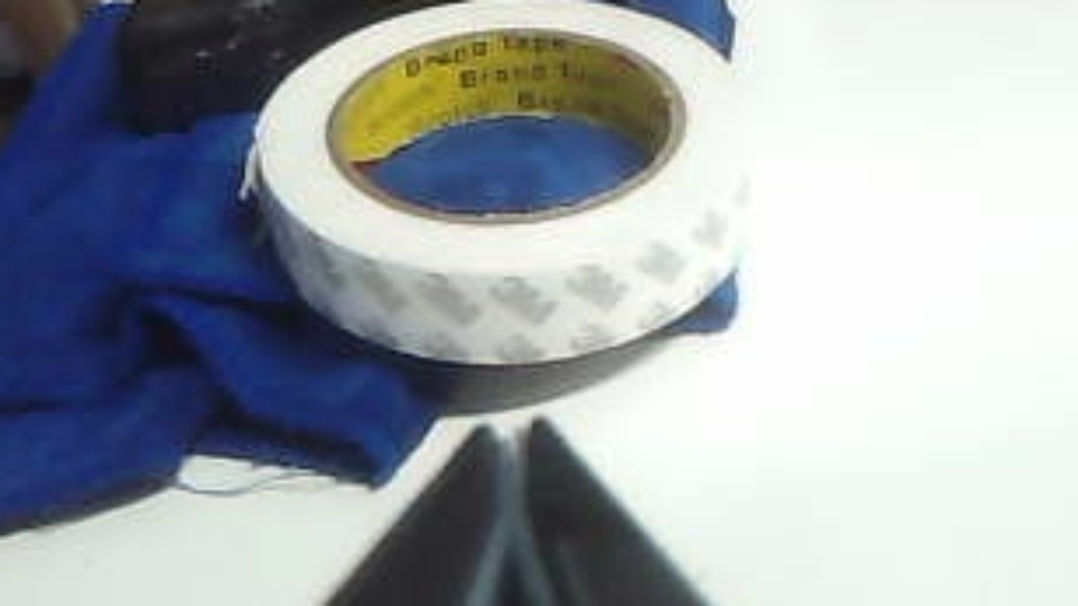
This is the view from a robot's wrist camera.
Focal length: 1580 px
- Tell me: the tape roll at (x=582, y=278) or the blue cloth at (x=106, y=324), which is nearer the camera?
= tape roll
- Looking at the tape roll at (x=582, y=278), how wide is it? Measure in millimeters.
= 108
